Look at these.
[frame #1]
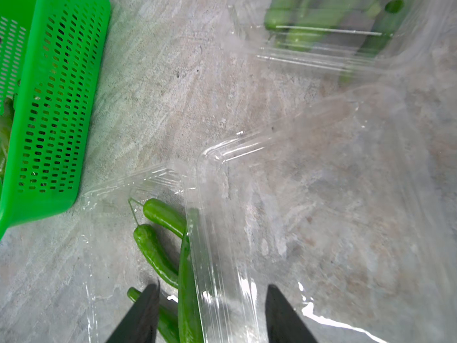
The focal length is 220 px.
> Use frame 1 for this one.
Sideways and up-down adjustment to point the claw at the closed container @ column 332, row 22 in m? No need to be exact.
0.09 m right and 0.11 m up
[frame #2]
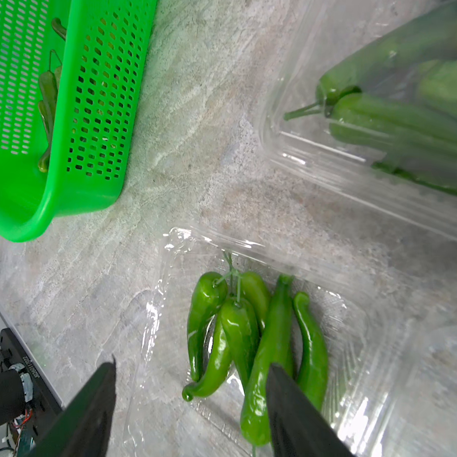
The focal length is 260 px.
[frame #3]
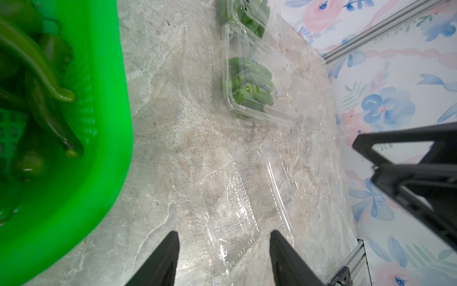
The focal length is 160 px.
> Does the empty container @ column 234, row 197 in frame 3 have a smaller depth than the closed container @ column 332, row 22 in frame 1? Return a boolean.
false
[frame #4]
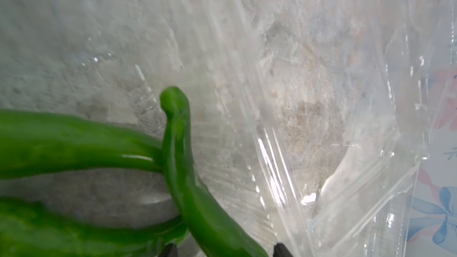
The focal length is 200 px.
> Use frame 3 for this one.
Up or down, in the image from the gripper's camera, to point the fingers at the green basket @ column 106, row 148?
up
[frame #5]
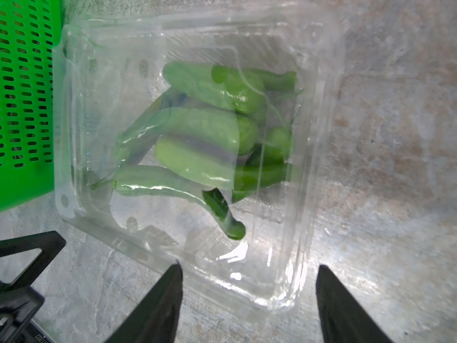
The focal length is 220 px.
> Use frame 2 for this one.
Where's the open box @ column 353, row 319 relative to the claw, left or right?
right
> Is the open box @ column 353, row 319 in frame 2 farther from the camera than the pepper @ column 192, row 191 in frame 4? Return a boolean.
true
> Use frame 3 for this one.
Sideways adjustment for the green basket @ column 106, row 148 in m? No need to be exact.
0.07 m left
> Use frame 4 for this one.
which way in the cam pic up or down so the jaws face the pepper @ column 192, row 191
up
